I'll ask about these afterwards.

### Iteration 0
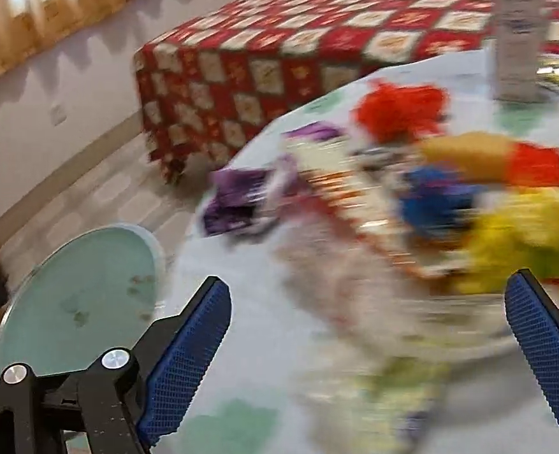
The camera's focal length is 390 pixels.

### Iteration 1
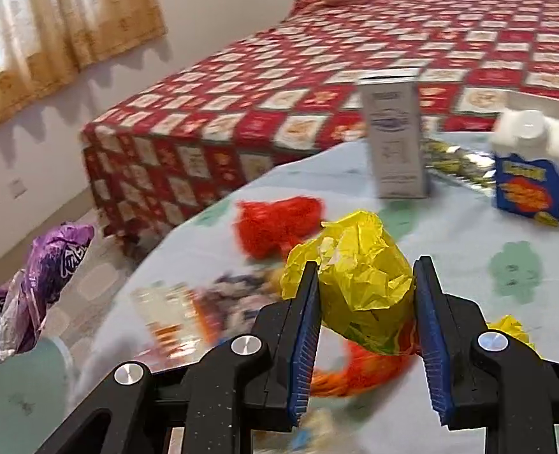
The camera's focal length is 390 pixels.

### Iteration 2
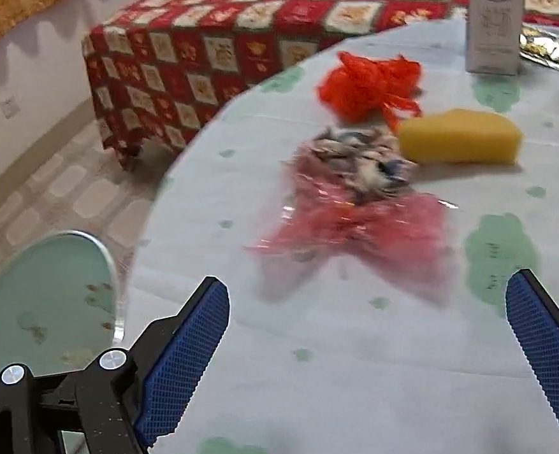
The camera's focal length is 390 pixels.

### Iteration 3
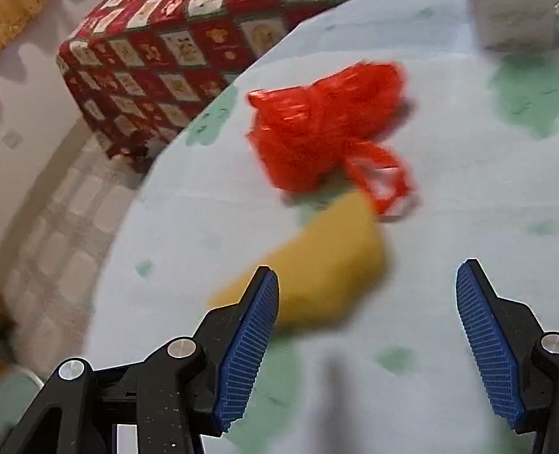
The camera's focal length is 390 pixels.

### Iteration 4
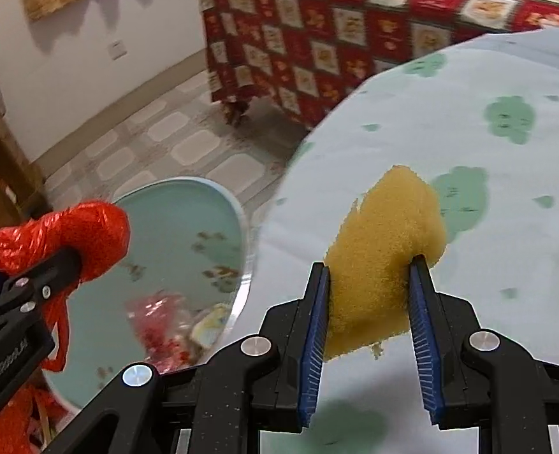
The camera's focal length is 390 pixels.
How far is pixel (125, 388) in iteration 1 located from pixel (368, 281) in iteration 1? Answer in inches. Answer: 2.7
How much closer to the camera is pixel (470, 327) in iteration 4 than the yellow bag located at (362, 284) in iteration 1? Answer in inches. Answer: 1.0
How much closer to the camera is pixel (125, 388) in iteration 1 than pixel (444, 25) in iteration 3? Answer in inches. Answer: 6.0
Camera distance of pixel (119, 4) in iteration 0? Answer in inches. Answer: 64.9
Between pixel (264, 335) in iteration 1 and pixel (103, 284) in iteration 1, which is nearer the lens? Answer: pixel (264, 335) in iteration 1
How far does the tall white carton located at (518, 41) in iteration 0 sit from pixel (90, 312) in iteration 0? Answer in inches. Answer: 21.3
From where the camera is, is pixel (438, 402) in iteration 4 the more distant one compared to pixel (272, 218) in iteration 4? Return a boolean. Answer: False
